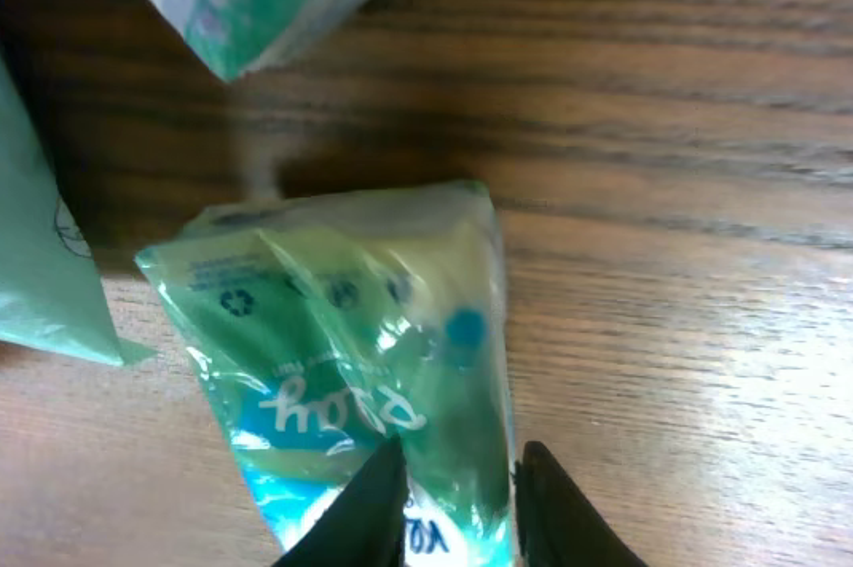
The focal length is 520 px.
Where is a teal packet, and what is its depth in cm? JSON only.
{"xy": [334, 293], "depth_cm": 7.8}
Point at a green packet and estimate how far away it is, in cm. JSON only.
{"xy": [246, 31], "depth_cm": 5.8}
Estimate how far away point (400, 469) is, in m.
0.087
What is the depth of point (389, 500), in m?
0.075
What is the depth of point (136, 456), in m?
0.154
